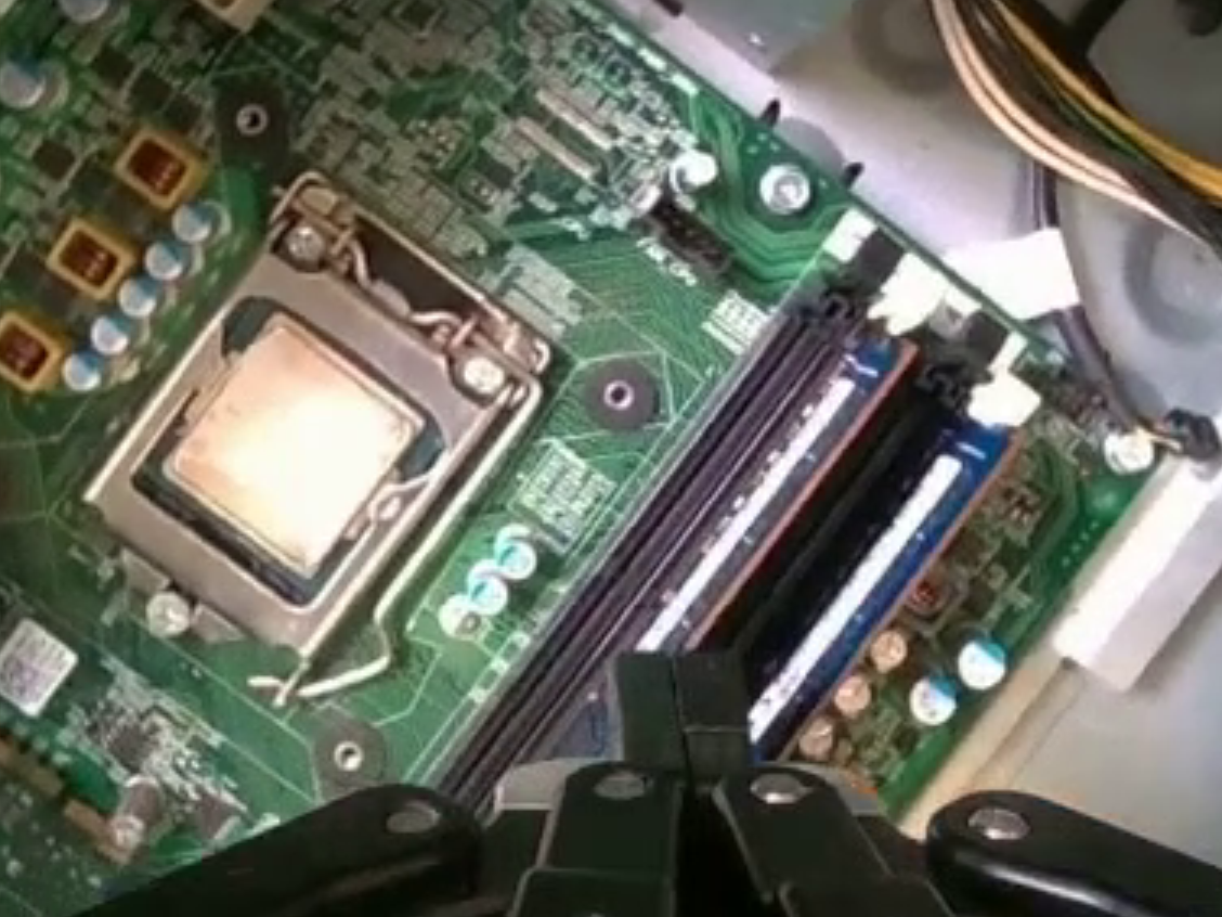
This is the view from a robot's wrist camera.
I'd like to know the width of the processor socket @ (359,388). (Unit: inches) Roughly is fine. Leave out the unit.
2
In three-dimensional space, how far apart are the motherboard @ (209,333) and the processor socket @ (359,388) (inches)? Roughly is fine. Leave out the unit.
1
What depth would a depth sensor at the camera report for the processor socket @ (359,388) (inches)? Roughly is fine. Leave out the unit.
8
